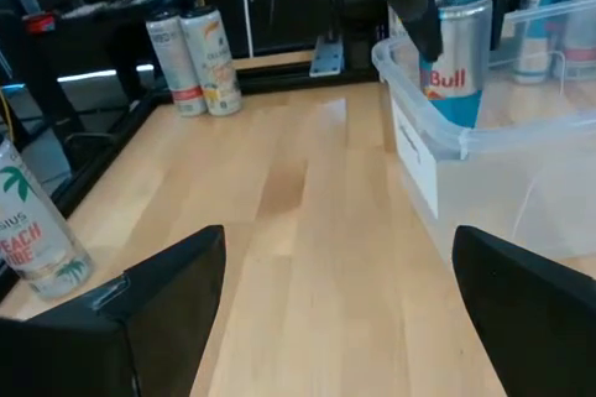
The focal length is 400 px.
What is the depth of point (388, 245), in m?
0.365
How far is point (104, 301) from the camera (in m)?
0.066
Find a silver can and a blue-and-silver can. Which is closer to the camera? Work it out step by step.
Silver can: at (163, 27), depth ≈ 55.9 cm
Blue-and-silver can: at (453, 76), depth ≈ 30.4 cm
Depths: 30.4 < 55.9
Closer: blue-and-silver can
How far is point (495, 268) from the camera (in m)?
0.086
